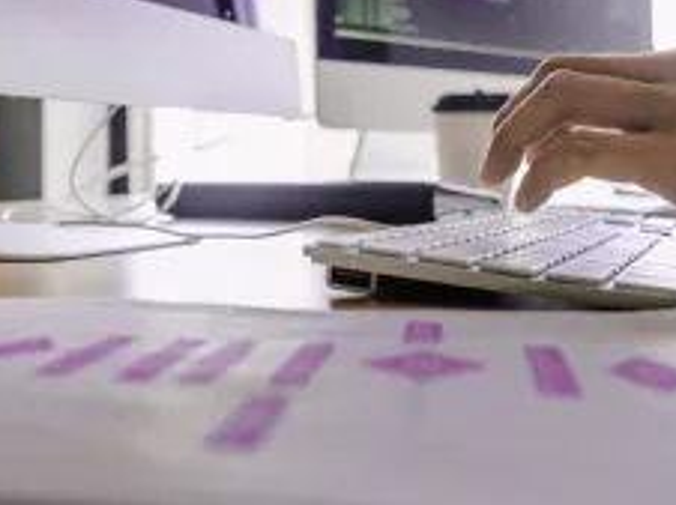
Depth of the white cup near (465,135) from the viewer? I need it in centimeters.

144 cm.

